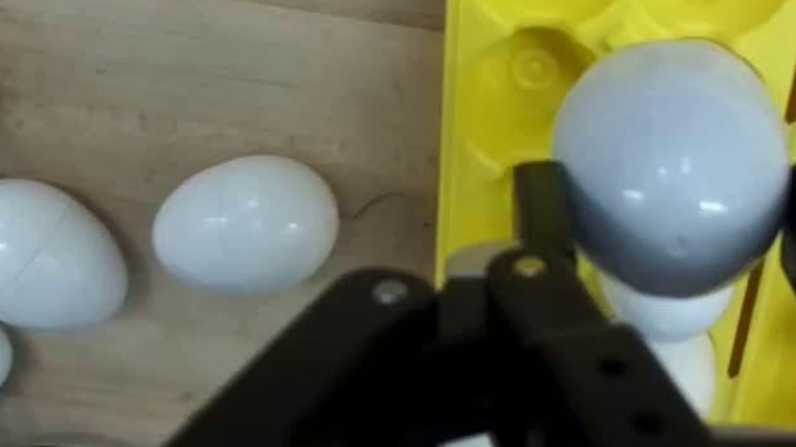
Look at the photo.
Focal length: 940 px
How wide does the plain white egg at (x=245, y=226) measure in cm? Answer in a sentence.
I'd say 5.8 cm.
